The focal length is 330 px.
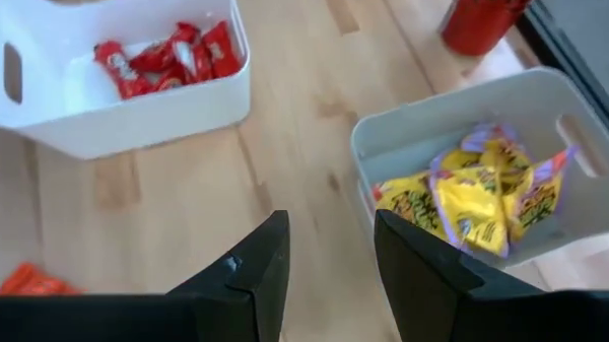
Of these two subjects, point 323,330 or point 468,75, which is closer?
point 323,330

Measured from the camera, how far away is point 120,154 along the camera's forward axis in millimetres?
315

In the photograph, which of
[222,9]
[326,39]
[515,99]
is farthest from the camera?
[326,39]

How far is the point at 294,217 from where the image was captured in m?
0.30

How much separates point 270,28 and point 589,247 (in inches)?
15.17

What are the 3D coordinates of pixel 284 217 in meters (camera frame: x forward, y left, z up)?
(0.098, 0.006, -0.014)

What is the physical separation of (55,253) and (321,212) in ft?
0.75

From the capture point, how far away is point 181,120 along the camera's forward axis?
11.28 inches

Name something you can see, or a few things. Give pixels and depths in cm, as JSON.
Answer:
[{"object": "yellow packets", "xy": [473, 198], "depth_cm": 25.5}, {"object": "white tray", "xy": [119, 119], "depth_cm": 25.7}, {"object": "red soda can", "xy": [484, 15], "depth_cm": 31.3}, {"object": "red packets", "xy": [164, 57], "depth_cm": 33.1}]

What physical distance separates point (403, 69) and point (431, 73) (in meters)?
0.03

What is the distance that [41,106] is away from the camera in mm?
296

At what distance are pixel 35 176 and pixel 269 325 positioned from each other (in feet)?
1.10

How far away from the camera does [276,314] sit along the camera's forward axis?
79mm

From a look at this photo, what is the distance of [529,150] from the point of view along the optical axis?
311 millimetres

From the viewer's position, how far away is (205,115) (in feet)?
0.96

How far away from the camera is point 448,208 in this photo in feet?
0.83

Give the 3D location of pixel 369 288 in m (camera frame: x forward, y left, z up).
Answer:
(0.280, -0.056, -0.100)

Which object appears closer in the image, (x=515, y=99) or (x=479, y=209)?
(x=479, y=209)
